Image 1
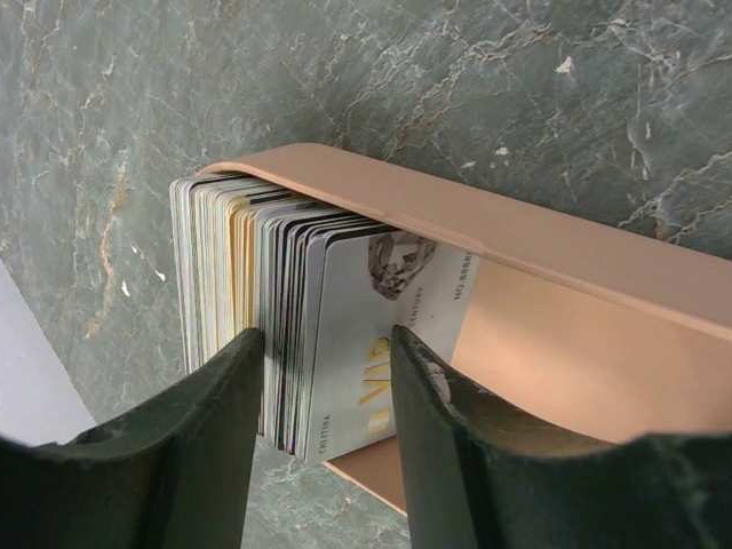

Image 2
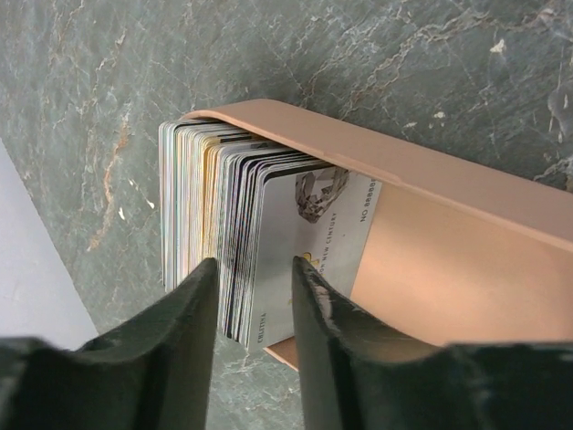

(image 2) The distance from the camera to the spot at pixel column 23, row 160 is 15.5 in.
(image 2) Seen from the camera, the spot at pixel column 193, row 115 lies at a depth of 6.4 in.
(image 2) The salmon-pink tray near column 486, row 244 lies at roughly 5.6 in from the camera.
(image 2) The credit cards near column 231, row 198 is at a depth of 5.4 in.
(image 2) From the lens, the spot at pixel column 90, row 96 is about 10.8 in away.
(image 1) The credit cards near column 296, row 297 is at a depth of 5.1 in.
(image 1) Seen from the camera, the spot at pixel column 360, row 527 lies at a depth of 10.1 in.
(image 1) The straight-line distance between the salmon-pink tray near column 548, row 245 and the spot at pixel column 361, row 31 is 3.5 in.
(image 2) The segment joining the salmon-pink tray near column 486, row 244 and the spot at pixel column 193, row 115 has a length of 4.8 in.
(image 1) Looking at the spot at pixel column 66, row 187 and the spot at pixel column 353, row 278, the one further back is the spot at pixel column 66, row 187.
